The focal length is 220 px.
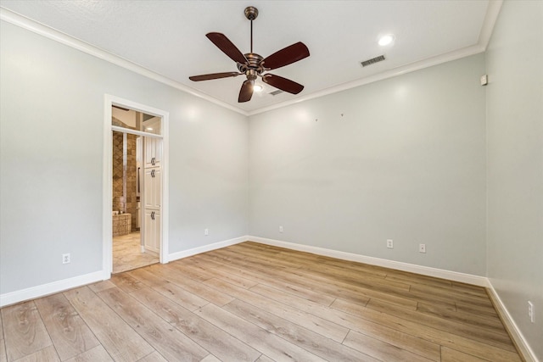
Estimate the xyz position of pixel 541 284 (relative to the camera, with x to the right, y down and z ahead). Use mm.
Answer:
(1642, 629, 1339)

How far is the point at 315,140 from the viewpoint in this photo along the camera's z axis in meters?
4.22

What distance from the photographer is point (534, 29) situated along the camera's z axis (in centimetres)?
145

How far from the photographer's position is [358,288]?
2695 millimetres

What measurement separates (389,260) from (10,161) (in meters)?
4.91

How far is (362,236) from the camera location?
3.63 metres

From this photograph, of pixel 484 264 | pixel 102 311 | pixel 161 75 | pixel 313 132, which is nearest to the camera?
pixel 102 311

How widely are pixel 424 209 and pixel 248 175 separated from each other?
351cm

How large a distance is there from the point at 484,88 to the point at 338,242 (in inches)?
115

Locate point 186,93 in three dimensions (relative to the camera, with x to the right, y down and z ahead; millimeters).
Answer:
(-1540, -1578, 3980)

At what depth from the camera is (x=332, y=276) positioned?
10.1ft

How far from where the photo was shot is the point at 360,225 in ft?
12.0

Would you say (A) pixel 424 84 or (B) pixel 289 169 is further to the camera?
(B) pixel 289 169

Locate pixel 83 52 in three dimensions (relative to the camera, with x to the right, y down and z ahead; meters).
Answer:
(-2.40, -1.64, 2.82)

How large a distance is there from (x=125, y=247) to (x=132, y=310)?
3.01 m

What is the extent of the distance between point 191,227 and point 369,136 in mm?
3475

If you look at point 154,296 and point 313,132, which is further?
point 313,132

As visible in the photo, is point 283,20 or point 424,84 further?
point 424,84

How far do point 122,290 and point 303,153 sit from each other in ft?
11.5

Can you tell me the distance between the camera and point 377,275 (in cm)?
308

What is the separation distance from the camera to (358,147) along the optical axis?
371 cm

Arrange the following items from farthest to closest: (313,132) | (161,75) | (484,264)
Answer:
(313,132)
(161,75)
(484,264)

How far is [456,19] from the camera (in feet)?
7.79
